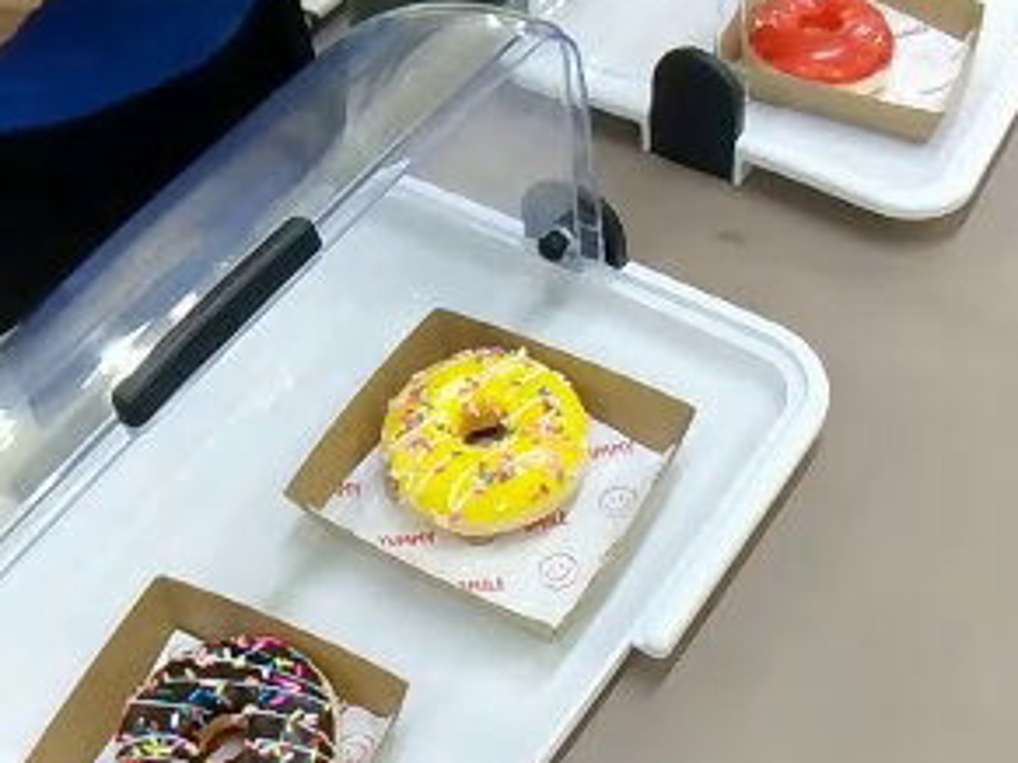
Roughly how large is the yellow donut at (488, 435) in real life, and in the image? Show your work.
True size ~ 9.0 cm
Opposite edges: (398, 485), (576, 396)
Size in the image = sqrt((576 - 398)**2 + (485 - 396)**2) = 199 px
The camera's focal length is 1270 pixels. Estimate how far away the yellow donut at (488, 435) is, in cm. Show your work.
Depth = focal length * true size / size in the image = 1270 * 9.0 / 199 = 57.4 cm
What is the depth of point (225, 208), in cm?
43.9
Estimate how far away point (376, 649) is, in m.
0.540
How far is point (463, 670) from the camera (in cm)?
52.7
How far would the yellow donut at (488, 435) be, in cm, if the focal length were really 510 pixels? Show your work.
Depth = focal length * true size / size in the image = 510 * 9.0 / 199 = 23.1 cm
